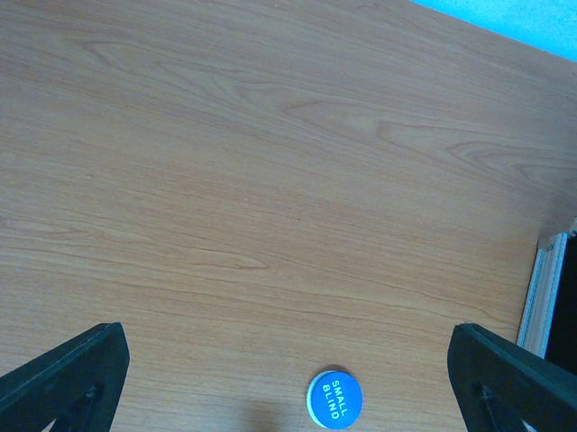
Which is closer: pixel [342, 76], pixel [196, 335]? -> Pixel [196, 335] is in front.
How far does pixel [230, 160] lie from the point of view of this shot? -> That's 34.6 cm.
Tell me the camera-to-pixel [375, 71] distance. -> It's roughly 41.5 cm from the lens.
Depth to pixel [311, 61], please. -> Roughly 39.7 cm.
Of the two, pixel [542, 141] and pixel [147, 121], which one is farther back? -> I'd go with pixel [542, 141].
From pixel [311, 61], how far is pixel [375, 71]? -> They're about 7.9 cm apart.
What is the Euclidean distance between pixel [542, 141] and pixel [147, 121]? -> 47.8 cm or so.
